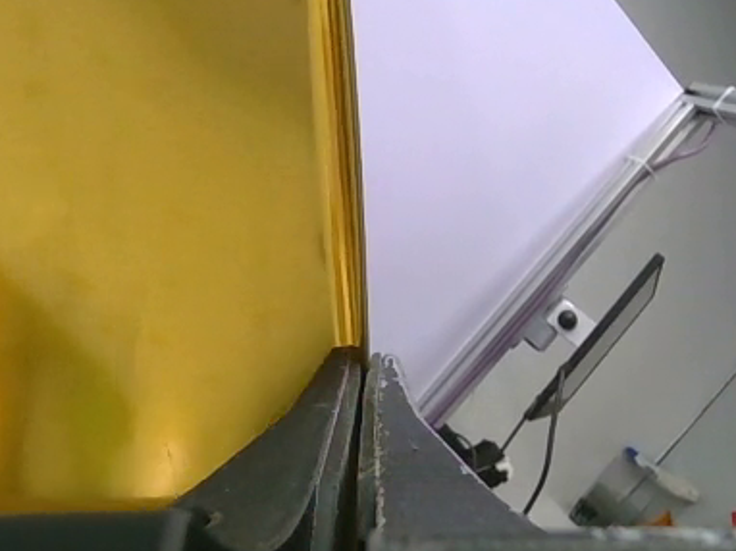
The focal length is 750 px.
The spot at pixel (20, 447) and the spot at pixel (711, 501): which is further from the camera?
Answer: The spot at pixel (711, 501)
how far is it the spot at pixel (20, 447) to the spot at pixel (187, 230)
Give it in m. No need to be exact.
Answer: 0.06 metres
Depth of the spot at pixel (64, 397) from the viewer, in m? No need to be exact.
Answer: 0.16 metres
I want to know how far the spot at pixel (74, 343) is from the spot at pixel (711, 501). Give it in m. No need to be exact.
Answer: 3.05 metres
